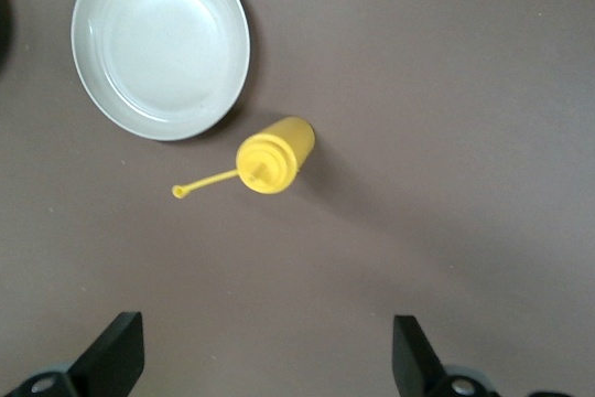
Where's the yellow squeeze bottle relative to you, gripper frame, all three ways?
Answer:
Left: 9 mm; up: 51 mm; forward: 160 mm
